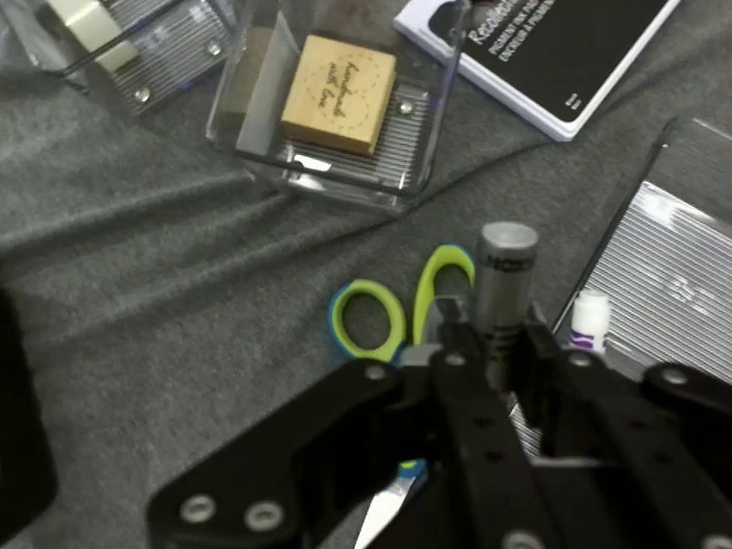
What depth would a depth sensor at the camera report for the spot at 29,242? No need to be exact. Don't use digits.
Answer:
Three hundred twenty-eight millimetres.
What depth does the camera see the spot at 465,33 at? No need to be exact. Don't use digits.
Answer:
Three hundred seven millimetres.
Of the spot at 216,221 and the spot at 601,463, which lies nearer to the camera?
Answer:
The spot at 601,463.
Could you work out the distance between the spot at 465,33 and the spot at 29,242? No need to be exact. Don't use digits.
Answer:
Two hundred seventy-three millimetres.
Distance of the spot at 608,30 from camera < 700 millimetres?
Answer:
Yes.
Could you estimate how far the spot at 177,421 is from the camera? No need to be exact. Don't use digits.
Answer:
Three hundred five millimetres.
